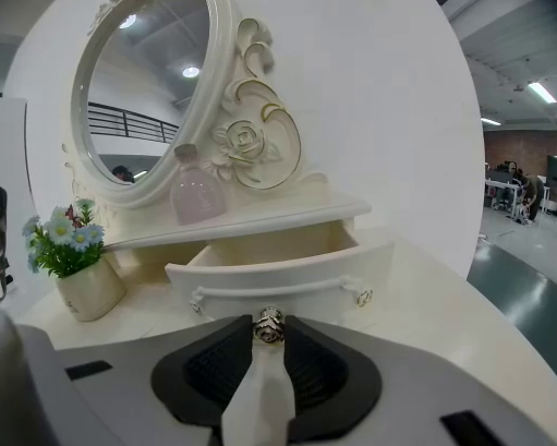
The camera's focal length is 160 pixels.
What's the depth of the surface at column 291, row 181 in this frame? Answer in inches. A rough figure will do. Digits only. 10
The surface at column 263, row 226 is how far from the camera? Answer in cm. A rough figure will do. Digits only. 14
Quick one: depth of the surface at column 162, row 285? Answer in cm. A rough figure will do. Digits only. 23
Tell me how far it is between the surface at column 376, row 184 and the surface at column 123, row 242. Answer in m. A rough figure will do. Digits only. 0.41
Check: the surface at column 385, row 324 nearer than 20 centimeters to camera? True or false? True
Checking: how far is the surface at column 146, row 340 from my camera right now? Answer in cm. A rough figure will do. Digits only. 5
